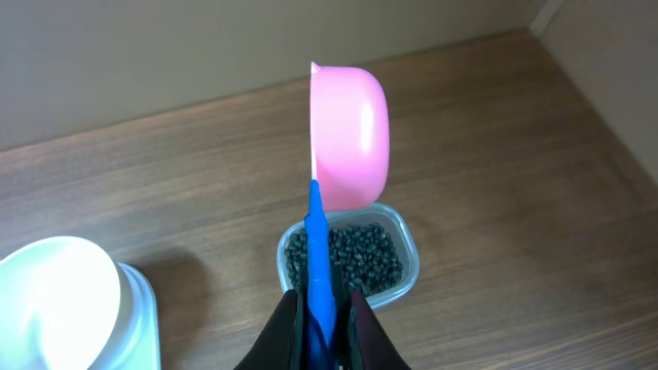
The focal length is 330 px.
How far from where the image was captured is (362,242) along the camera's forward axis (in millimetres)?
435

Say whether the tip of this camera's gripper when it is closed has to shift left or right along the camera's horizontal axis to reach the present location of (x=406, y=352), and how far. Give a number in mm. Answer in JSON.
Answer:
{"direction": "right", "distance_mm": 100}

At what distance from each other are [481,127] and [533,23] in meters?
0.280

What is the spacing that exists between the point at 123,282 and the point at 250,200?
19.4cm

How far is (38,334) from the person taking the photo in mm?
392

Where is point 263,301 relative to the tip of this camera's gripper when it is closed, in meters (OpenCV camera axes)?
(-0.082, 0.120, 0.345)

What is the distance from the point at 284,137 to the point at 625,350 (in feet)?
1.765

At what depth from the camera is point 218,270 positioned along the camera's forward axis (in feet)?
1.505

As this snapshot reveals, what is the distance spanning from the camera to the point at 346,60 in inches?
23.68

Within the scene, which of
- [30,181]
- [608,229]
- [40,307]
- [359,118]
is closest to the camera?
[359,118]

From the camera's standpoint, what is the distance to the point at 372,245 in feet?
1.427

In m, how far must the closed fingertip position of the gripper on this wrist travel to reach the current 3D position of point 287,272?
0.299

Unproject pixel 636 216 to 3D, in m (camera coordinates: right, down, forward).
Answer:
(0.450, 0.046, 0.477)

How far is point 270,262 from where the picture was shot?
1.515 ft

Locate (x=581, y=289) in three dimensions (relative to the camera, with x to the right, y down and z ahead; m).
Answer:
(0.337, 0.139, 0.435)

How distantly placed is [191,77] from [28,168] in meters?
0.306

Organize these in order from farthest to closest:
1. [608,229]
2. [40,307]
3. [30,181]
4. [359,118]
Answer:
[30,181], [608,229], [40,307], [359,118]

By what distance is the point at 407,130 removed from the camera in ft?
1.815

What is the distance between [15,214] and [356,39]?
604mm

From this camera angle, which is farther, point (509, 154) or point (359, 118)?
point (509, 154)

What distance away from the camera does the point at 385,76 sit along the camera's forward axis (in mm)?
606

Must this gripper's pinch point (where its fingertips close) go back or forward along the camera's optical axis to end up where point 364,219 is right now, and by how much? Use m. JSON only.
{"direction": "forward", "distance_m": 0.338}

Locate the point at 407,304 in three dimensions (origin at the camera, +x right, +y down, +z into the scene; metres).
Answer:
(0.107, 0.157, 0.433)

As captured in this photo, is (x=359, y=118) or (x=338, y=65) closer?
(x=359, y=118)

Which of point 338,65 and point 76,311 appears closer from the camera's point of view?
point 76,311

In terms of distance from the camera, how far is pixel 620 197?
0.491m

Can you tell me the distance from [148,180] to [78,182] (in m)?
0.114
